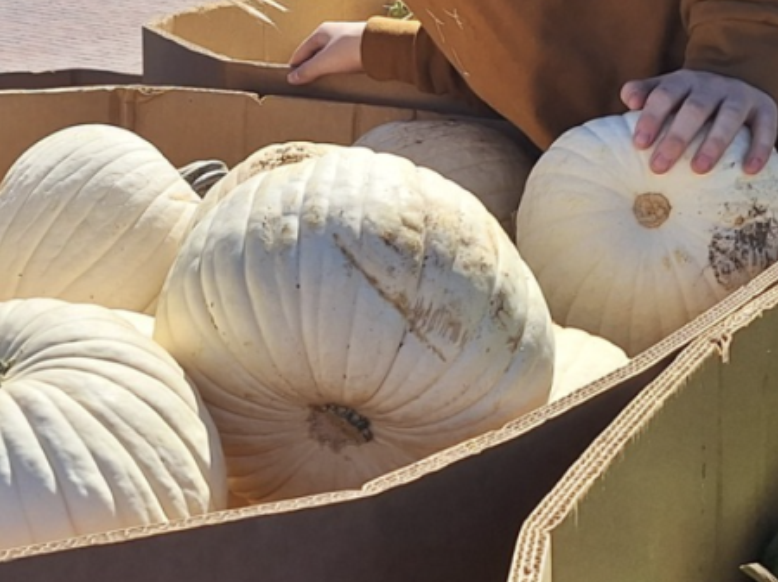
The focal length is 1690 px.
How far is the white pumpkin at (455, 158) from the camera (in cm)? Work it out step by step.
Edge pixels: (358, 138), (514, 227)
Physical size ≈ 28.7 cm
Size in the image = √((514 - 358)² + (227 - 138)²) = 180 px
Distance = focal length · physical size / size in the image = 1690 · 28.7 / 180 = 269.5 cm
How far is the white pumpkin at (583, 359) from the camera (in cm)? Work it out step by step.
Edge pixels: (554, 360), (628, 360)
Physical size ≈ 9.1 cm
Size in the image = 628 - 554 = 74 px
Distance = focal length · physical size / size in the image = 1690 · 9.1 / 74 = 207.8 cm
